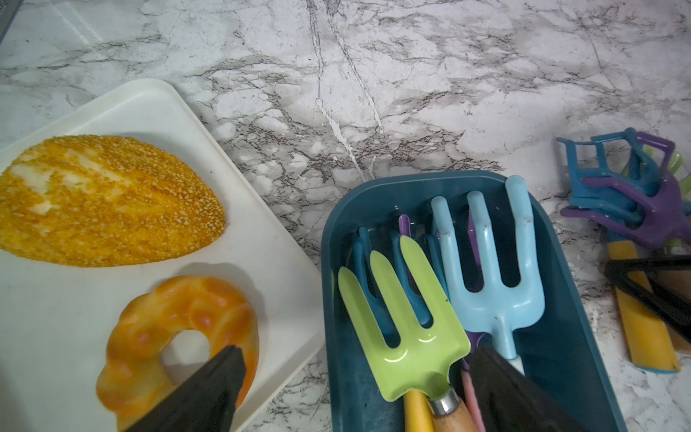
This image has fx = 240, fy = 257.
Q: Tell me: which way should the gripper move sideways to line up with the glazed doughnut at (x=202, y=303), left or right?
A: left
Q: Where the dark teal storage box at (x=555, y=345) is the reference, is the glazed doughnut at (x=202, y=303) right or left of it in the photo?
A: left
Q: If the gripper moves 72 mm forward, will its fingertips overshoot the dark teal storage box at (x=555, y=345)? (yes/no)
A: yes
